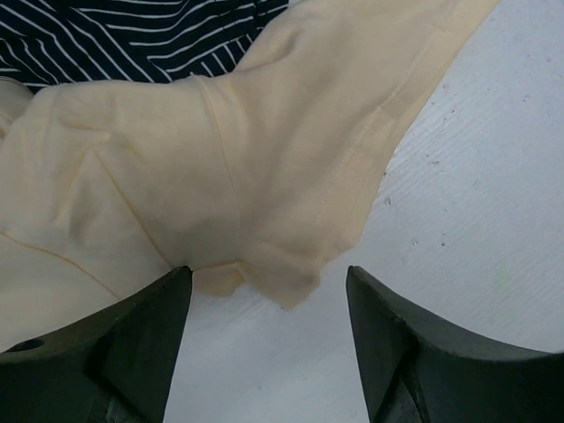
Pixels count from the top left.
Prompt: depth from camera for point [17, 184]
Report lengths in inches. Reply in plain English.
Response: Seen from the camera, point [17, 184] lies at a depth of 4.9 in.

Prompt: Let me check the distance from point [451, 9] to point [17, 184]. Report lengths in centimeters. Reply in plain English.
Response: The estimated distance from point [17, 184] to point [451, 9] is 20.1 cm.

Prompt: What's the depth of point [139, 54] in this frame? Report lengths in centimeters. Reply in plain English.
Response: The camera is separated from point [139, 54] by 15.8 cm.

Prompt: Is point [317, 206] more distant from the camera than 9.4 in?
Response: no

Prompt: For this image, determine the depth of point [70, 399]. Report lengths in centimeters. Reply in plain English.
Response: From the viewpoint of this photo, point [70, 399] is 6.4 cm away.

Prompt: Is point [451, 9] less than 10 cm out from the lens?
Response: no

